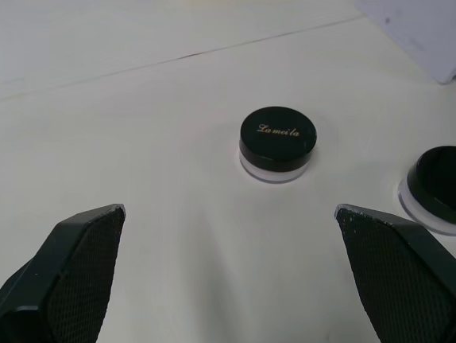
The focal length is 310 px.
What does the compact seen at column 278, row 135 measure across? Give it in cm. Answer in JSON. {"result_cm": 4.8}
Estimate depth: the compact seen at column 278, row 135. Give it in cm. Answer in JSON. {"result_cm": 21.4}
